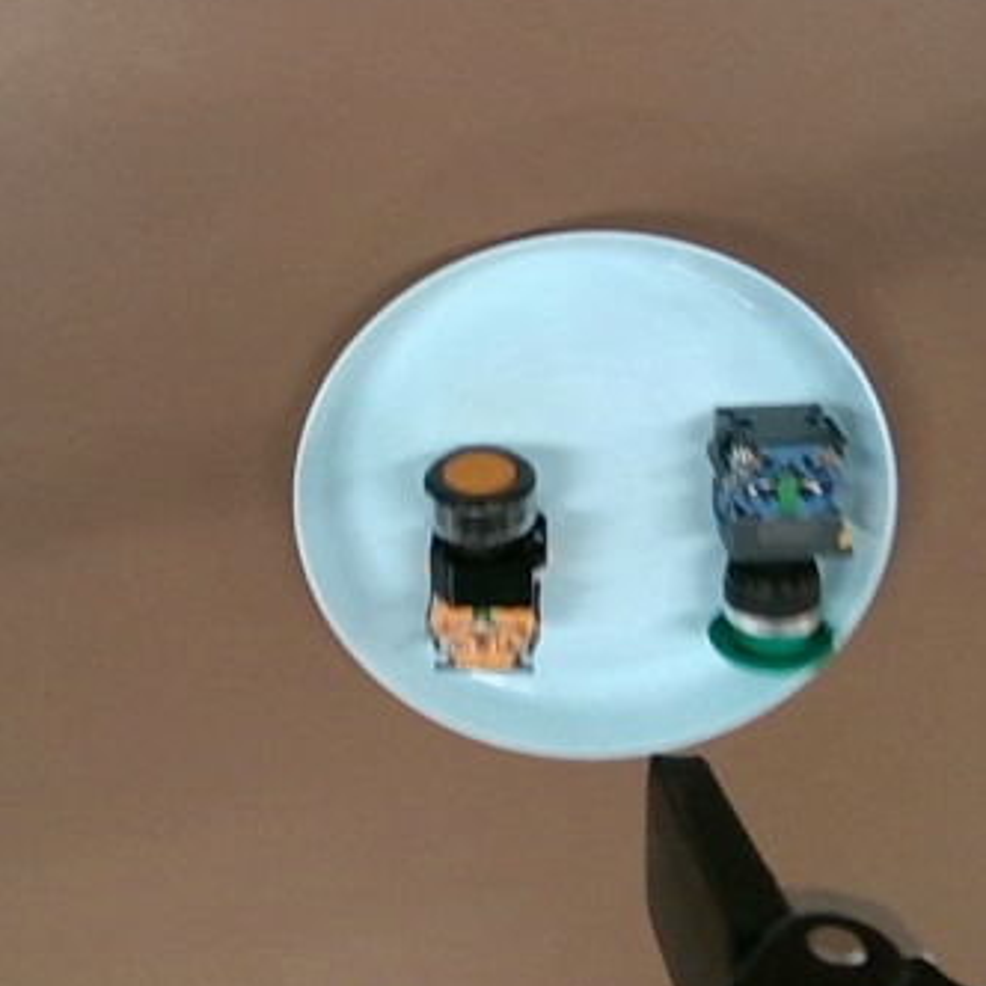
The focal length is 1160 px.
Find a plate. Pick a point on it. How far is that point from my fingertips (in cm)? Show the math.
Where the fingertips would meet: pixel (314, 783), depth ≈ 16.4 cm
Plate: pixel (616, 369), depth ≈ 35.3 cm
Forward = object depth − fingertip depth = 35.3 − 16.4 = 18.9 cm
Right of the fingertips ≈ 8.1 cm
Down from the fingertips ≈ -5.6 cm
Total distance = √(forward² + right² + down²) = √(18.9² + 8.1² + (-5.6)²) = 21.3 cm
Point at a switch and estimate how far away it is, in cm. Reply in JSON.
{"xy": [485, 559], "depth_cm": 35.0}
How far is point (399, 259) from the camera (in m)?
0.348
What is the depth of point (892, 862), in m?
0.415
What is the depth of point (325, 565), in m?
0.375
